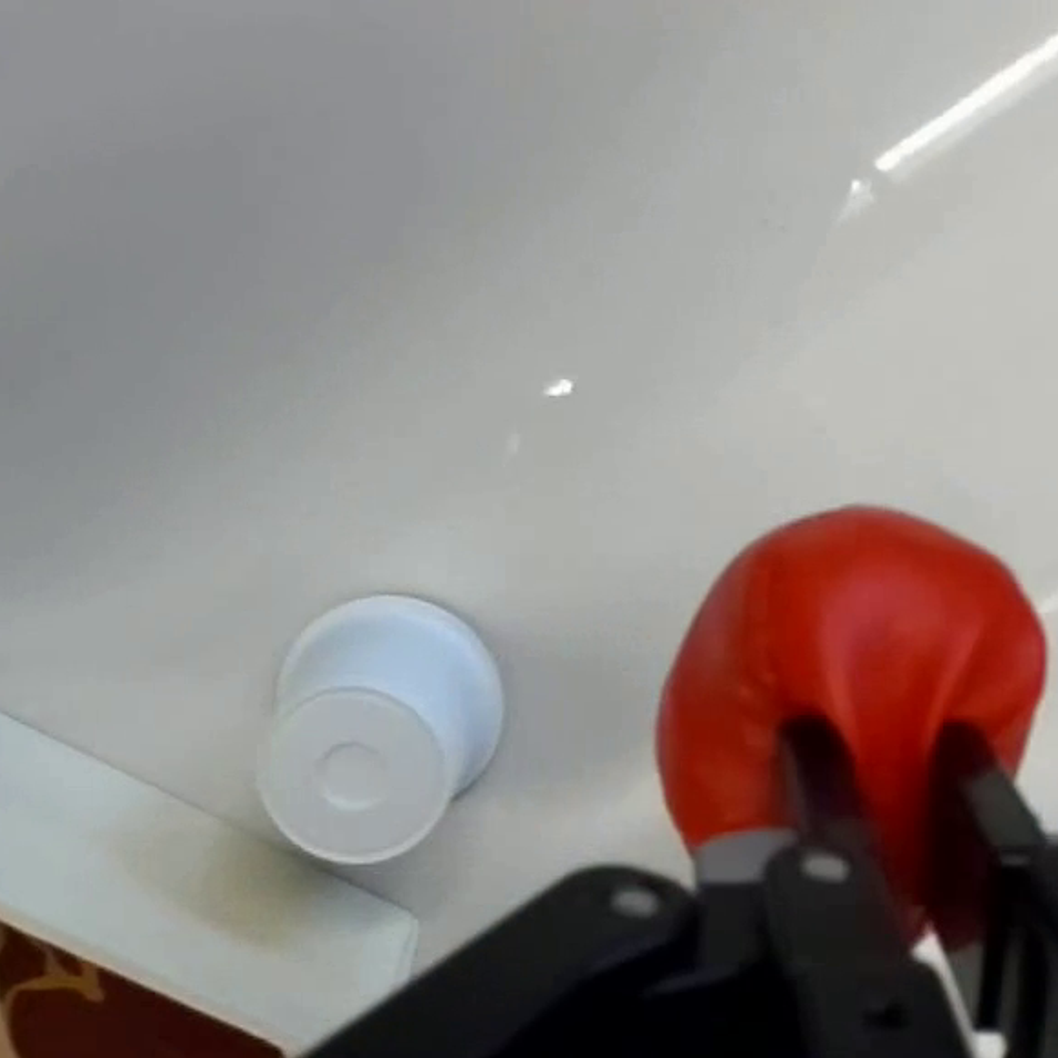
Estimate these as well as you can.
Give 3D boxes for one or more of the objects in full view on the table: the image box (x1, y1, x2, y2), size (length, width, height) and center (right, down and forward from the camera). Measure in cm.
white plastic cup: [257, 595, 503, 865]; [4.4, 4.2, 4.9]; [-2.9, 3.8, 27.8] cm

